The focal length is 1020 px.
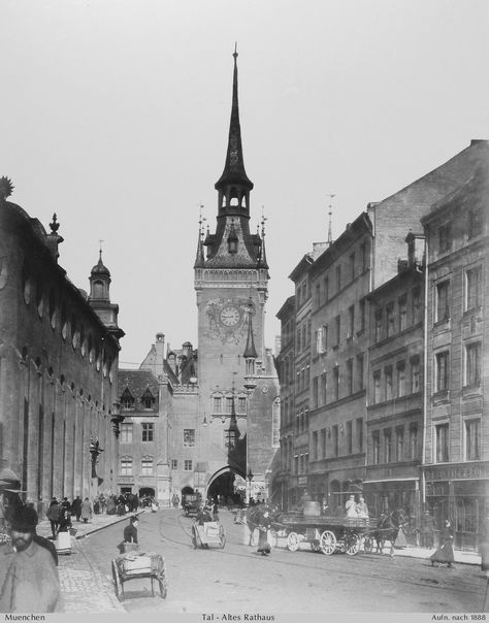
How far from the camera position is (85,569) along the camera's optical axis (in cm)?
2141

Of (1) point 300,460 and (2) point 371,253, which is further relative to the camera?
(1) point 300,460

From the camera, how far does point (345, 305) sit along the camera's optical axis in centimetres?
2859

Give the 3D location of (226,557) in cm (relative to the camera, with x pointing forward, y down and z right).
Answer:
(2406, 582, -43)

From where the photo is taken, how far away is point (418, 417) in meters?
28.0

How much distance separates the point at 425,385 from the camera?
91.1 feet

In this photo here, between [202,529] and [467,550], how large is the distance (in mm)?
6882

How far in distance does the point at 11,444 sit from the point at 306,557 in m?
9.96

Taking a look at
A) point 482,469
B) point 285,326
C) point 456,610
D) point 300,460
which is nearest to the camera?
point 456,610

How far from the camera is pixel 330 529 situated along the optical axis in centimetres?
2728

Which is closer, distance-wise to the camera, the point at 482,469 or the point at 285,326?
the point at 482,469

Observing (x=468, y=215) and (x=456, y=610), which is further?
(x=468, y=215)

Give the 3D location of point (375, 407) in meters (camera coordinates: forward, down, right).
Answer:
(27.20, 2.58, 3.49)

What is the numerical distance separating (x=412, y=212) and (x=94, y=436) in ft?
108

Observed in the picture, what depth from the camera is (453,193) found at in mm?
26766

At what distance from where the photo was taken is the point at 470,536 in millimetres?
26125

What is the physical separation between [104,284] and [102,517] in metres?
11.9

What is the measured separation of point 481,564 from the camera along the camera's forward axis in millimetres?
22703

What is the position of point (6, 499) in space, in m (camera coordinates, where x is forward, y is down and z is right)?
(27.17, 5.03, -6.35)

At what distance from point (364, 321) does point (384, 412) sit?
2583mm

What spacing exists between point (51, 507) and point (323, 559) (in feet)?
27.7

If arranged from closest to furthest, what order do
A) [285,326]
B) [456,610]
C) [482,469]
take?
[456,610]
[482,469]
[285,326]

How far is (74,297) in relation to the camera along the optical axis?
3944 centimetres
